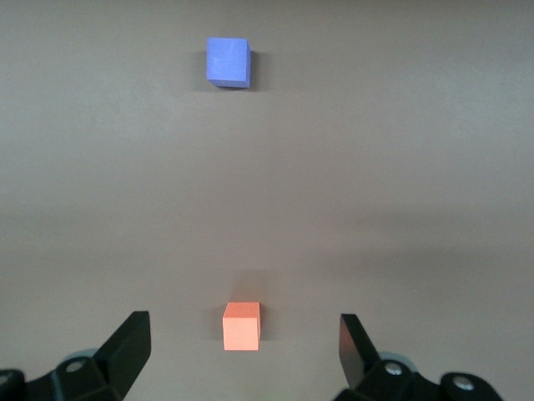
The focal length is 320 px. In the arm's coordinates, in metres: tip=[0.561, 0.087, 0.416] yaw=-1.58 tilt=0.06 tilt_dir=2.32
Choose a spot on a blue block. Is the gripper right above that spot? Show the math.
Blue block: pixel (229, 53)
Where the gripper would land: (270, 198)
Gap right in the picture ≈ -0.058 m
Gap up in the picture ≈ 0.225 m
Picture right, in the arm's axes = (cos(yaw), sin(yaw)) = (cos(-1.58), sin(-1.58)) = (-0.009, -1.000)
Picture up, in the arm's axes = (-sin(yaw), cos(yaw)) = (1.000, -0.009)
Move = gap right × picture right + gap up × picture up = -0.058 × (-0.009, -1.000) + 0.225 × (1.000, -0.009) = (0.226, 0.056) m
New position = tip + move = (0.561, 0.087) + (0.226, 0.056) = (0.787, 0.143) m
Distance to move = √(0.226² + 0.056²) = 0.233 m
Lined up (within 0.02 m)? 0.233 ≥ 0.02, so no
